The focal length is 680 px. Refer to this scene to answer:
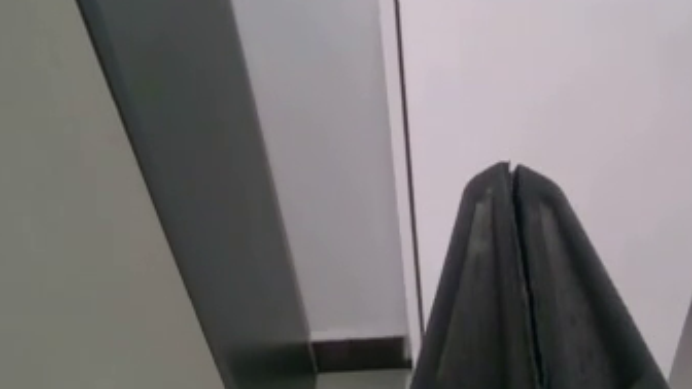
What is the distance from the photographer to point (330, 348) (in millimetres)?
958

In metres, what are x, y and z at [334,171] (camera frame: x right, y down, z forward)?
(-0.009, -0.026, 0.786)

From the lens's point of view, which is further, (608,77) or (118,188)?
(118,188)

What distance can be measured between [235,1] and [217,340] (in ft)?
1.063

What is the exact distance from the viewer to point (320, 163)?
2.567 ft

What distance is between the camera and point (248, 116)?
0.724m

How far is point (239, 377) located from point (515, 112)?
0.374m

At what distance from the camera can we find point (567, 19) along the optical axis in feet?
1.272

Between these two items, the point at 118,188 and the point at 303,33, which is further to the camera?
the point at 303,33

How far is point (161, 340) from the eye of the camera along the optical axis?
0.593 meters

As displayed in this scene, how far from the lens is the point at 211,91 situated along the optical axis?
2.009 feet

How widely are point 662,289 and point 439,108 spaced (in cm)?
25.2

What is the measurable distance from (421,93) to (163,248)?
23.4 cm

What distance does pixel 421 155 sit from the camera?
454 millimetres

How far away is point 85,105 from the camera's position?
0.461 m

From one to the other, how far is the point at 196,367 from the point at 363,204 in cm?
28.6

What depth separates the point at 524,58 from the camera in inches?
15.94

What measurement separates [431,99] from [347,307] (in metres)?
0.532

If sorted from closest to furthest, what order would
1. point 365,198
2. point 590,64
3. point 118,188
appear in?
point 590,64 < point 118,188 < point 365,198

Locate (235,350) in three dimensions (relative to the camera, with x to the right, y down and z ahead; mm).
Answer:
(-98, 144, 636)

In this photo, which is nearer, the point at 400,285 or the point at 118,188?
the point at 118,188

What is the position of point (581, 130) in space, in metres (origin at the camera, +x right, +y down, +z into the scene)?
(0.159, -0.043, 0.432)

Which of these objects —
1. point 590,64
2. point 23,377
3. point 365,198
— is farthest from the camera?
point 365,198
